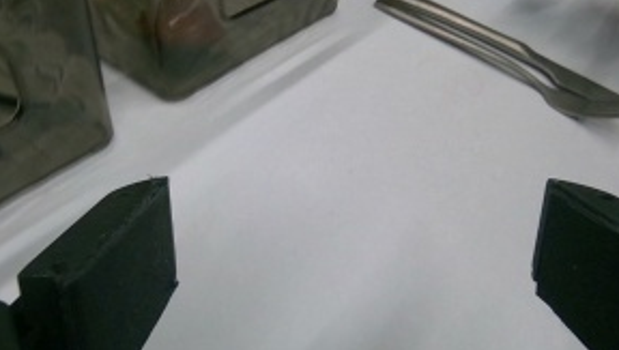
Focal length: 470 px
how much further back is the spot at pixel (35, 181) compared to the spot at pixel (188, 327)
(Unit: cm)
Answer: 3.1 centimetres
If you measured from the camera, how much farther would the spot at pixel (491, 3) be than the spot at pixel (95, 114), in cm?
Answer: 16.3 centimetres
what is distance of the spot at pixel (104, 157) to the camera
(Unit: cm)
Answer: 20.1 centimetres
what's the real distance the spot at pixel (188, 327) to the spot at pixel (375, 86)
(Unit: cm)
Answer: 16.5 centimetres
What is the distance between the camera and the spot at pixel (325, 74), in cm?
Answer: 26.4 centimetres
